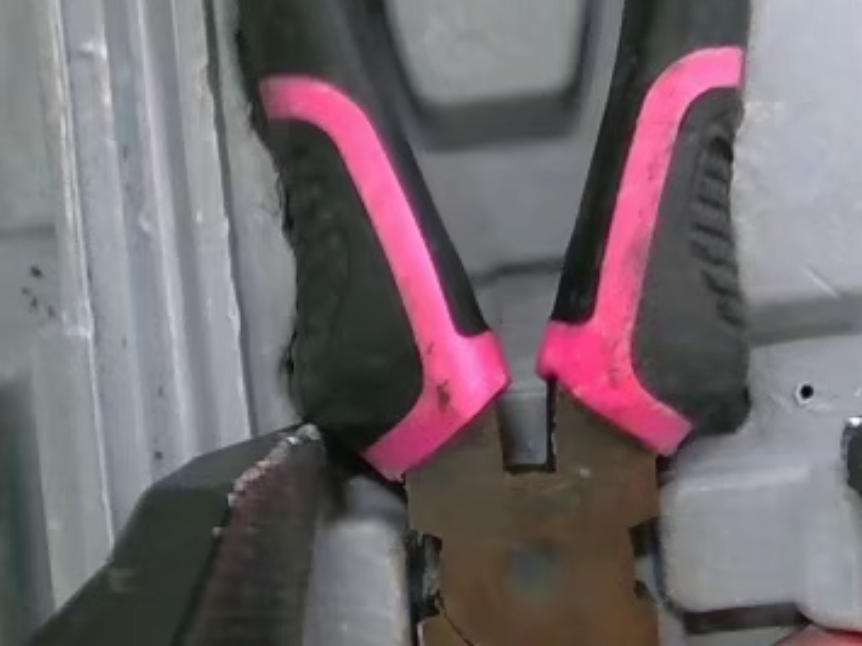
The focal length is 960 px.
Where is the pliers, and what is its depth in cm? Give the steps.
Location: (537, 627)
Edges: (290, 367), (746, 367)
Apparent size = 746 - 290 = 456 px
Physical size: about 4.8 cm
Distance = focal length * physical size / apparent size = 960 * 4.8 / 456 = 10.1 cm
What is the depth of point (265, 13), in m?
0.100
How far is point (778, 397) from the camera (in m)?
0.111
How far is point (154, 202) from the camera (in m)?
0.105
